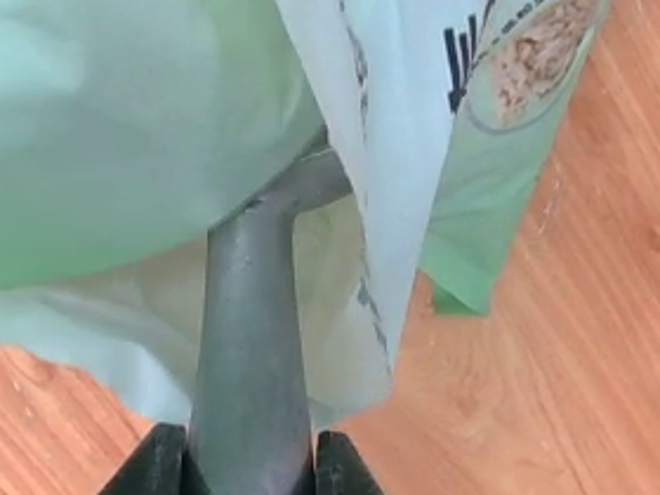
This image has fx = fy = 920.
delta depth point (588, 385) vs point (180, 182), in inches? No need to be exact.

8 inches

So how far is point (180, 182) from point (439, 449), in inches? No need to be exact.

9 inches

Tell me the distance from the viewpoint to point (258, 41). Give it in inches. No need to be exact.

5 inches

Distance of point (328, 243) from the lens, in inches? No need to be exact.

7 inches

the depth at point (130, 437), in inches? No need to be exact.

12 inches

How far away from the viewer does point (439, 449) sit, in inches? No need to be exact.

13 inches

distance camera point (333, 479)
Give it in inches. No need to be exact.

5 inches

